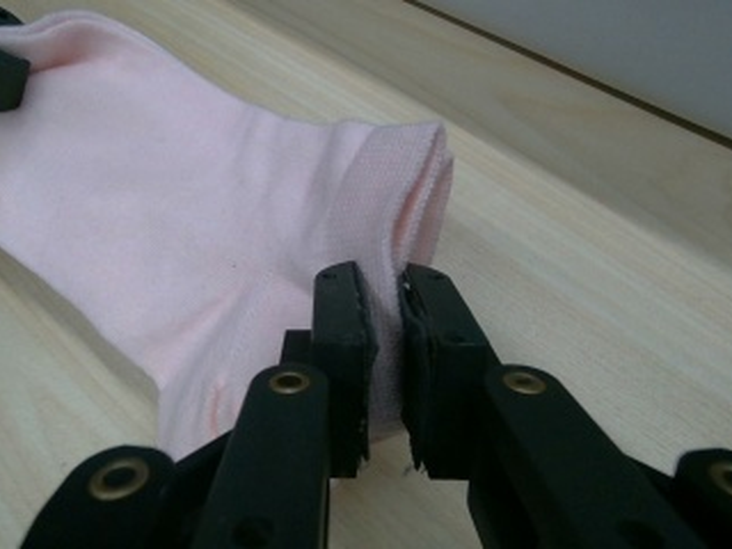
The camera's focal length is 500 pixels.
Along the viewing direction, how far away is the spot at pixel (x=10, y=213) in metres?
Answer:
It's roughly 0.150 metres from the lens.
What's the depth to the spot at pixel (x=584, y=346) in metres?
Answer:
Maybe 0.146 metres.
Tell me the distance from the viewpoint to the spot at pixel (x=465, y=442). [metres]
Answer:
About 0.077 metres.
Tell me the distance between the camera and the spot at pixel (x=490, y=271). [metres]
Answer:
0.156 metres.
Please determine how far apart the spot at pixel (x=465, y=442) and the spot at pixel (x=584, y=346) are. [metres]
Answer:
approx 0.084 metres
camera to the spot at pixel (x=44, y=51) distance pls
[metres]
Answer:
Depth: 0.148 metres.
